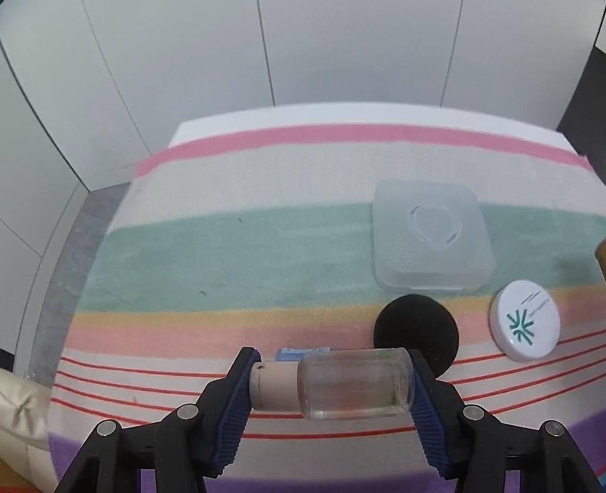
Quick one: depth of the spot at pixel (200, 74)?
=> Seen from the camera, the spot at pixel (200, 74) lies at a depth of 666 mm.
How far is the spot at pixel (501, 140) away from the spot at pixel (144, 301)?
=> As the crow flies, the spot at pixel (501, 140) to the spot at pixel (144, 301) is 387 mm.
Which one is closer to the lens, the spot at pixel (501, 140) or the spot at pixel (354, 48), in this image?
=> Checking the spot at pixel (501, 140) against the spot at pixel (354, 48), the one with less depth is the spot at pixel (501, 140).
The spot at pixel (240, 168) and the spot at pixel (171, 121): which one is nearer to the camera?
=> Out of the spot at pixel (240, 168) and the spot at pixel (171, 121), closest to the camera is the spot at pixel (240, 168).
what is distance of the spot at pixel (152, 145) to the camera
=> From the viewpoint of this photo, the spot at pixel (152, 145) is 866 mm away.
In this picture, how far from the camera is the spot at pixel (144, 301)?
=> The estimated depth of the spot at pixel (144, 301) from the camera is 197 mm.
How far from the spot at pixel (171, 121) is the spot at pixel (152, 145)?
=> Measured point to point, the spot at pixel (152, 145) and the spot at pixel (171, 121) are 133 mm apart.
